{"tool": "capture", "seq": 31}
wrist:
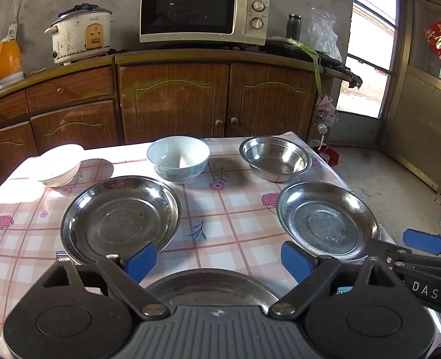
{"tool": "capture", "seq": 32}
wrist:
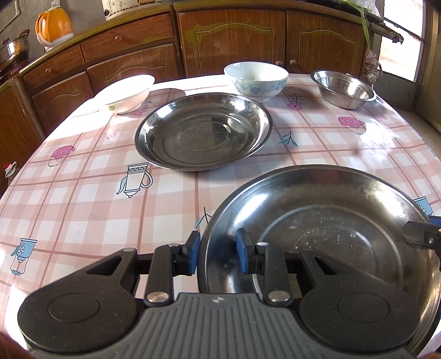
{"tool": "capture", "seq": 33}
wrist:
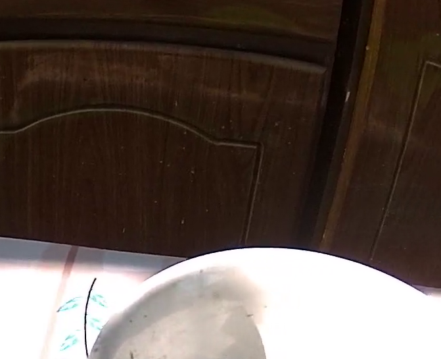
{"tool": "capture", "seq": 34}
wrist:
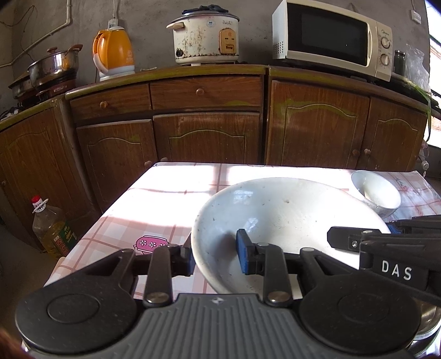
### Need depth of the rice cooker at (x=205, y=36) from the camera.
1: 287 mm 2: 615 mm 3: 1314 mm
2

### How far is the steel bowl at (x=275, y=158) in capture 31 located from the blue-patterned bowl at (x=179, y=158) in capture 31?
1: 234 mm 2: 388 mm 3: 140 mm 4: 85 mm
1

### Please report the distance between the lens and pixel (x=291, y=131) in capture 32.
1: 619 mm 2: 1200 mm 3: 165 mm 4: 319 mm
4

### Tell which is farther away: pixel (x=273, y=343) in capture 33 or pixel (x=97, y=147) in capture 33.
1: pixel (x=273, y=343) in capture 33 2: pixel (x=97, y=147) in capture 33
2

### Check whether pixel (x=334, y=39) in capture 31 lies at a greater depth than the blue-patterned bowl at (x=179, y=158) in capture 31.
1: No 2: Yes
2

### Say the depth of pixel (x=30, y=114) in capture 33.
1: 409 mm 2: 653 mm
1

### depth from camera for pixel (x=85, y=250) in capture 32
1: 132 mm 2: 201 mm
2

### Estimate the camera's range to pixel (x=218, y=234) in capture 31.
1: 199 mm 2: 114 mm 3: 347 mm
3

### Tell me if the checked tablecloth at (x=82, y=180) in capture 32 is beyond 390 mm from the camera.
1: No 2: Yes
1

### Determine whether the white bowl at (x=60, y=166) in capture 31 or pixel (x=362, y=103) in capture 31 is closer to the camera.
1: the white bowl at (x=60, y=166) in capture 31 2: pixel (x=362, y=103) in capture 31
1

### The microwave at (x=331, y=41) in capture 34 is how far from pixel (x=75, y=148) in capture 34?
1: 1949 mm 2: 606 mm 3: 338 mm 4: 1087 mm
4

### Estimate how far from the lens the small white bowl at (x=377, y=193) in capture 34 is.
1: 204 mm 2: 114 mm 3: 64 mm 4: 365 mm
4

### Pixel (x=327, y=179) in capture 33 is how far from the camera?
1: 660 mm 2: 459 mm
2

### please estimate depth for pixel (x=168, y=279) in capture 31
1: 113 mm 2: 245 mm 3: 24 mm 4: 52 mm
2

